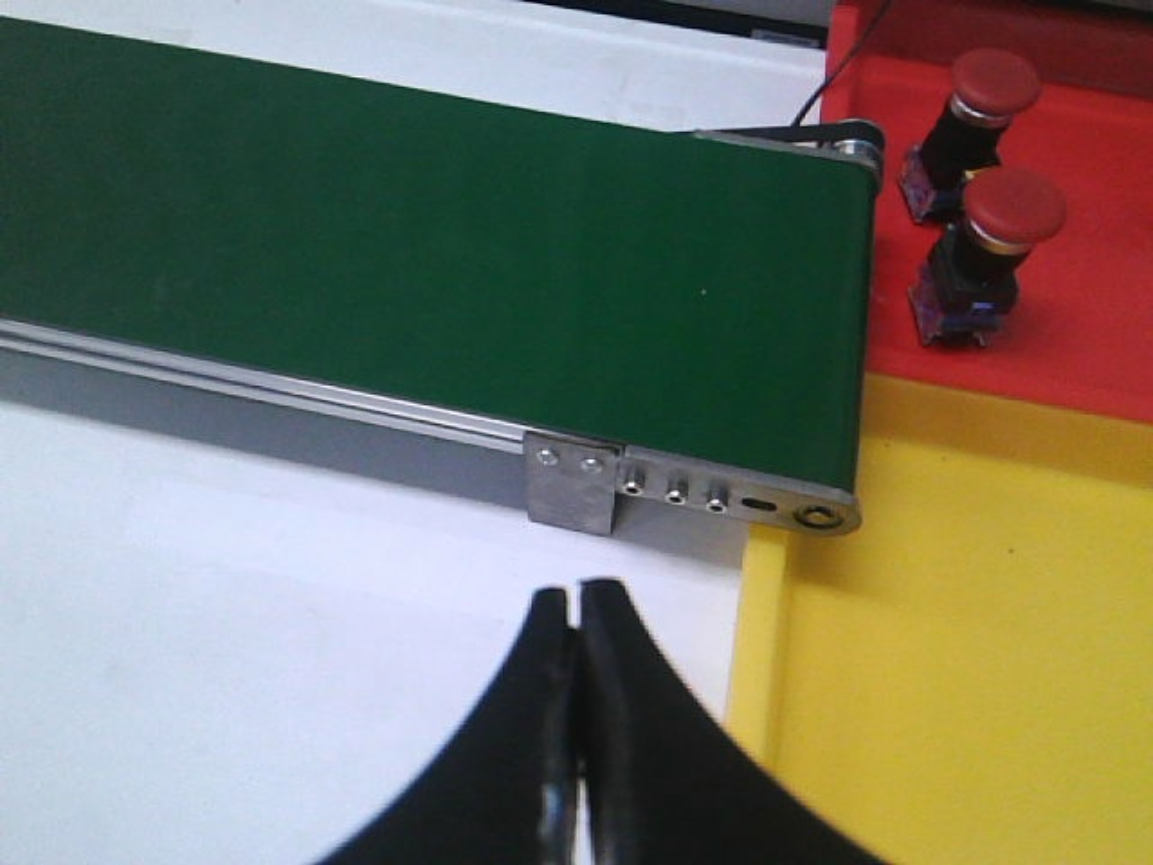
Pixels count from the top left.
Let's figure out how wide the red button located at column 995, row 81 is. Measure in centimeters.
3.6 cm
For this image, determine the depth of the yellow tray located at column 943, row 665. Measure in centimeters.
32.7 cm
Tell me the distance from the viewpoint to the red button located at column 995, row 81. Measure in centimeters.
38.2 cm
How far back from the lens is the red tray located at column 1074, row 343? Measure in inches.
15.9 in
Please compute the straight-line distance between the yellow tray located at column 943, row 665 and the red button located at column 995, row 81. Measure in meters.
0.244 m
